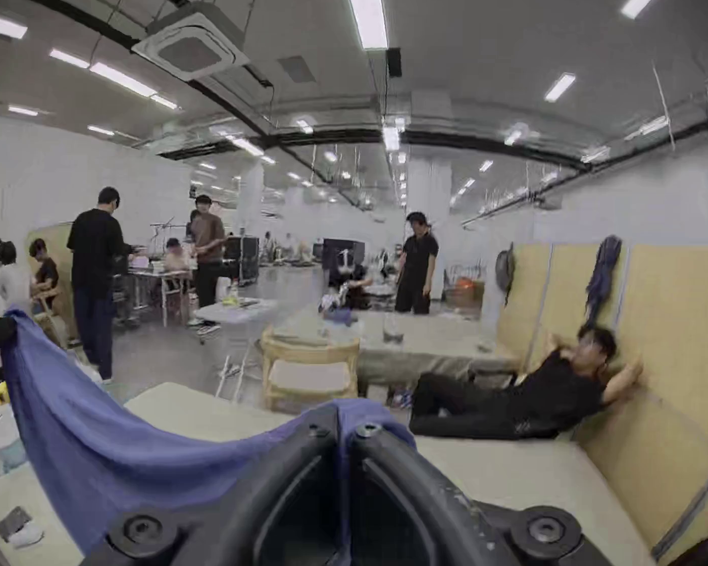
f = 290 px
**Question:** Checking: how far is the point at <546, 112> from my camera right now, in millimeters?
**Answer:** 5556

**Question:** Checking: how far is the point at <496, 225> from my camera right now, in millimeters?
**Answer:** 3584

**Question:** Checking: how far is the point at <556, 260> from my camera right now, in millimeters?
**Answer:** 1961

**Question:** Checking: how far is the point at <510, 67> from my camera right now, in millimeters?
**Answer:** 4290

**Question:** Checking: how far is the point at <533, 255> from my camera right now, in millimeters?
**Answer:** 2425

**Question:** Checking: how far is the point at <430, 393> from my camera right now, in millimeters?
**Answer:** 1488

